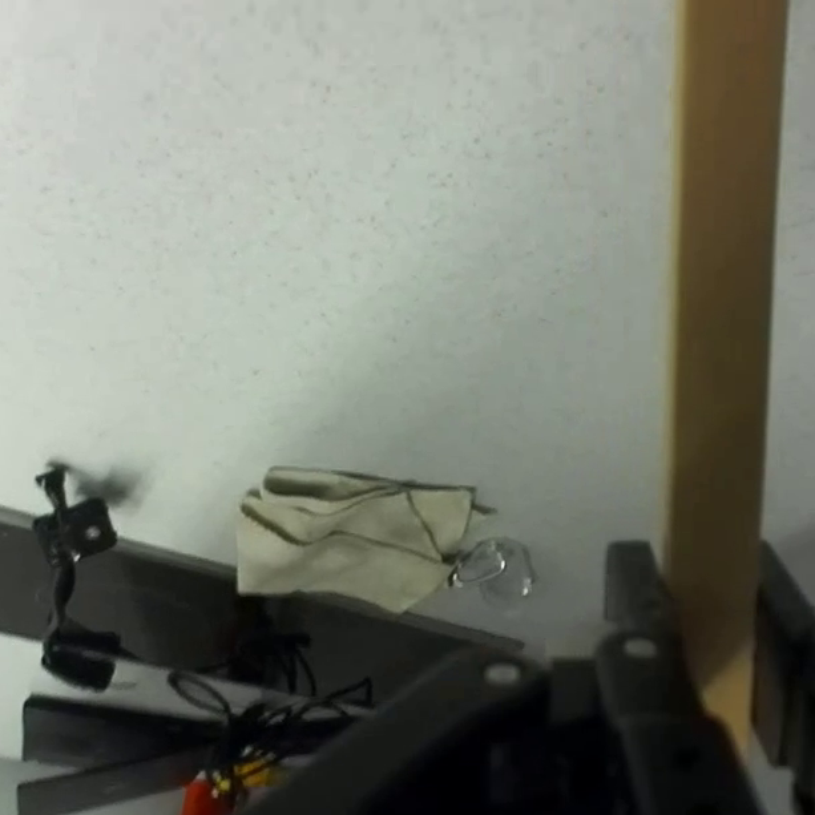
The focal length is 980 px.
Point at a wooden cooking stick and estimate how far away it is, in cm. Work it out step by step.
Pixel: (717, 547)
Edge pixels: (671, 370), (768, 375)
Size in the image = √((768 − 671)² + (375 − 370)²) = 97 px
Actual size ≈ 1.3 cm
Depth = focal length × actual size / size in the image = 980 × 1.3 / 97 = 13.1 cm
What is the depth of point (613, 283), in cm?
42.9
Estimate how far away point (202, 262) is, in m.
0.431
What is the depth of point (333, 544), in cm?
66.0
